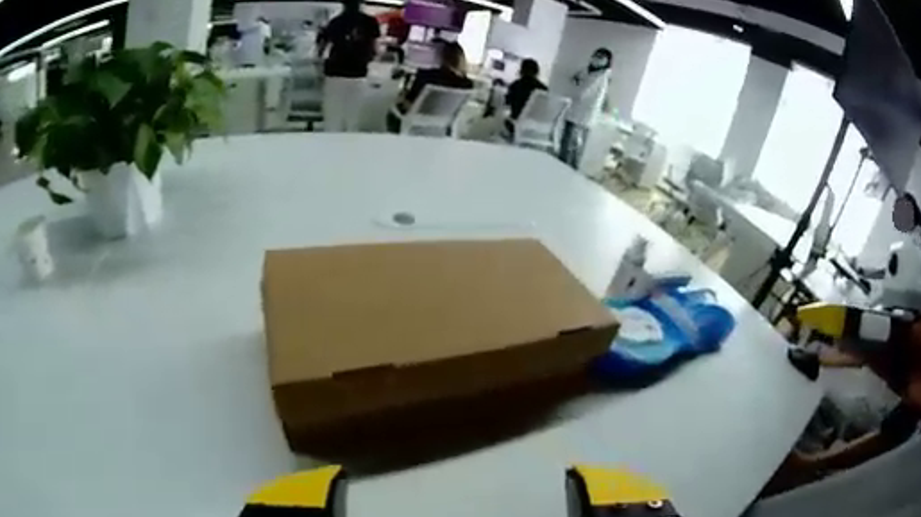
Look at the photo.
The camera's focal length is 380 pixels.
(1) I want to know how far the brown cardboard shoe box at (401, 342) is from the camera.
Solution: approximately 25.6 centimetres
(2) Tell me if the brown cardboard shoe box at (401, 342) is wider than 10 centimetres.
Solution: yes
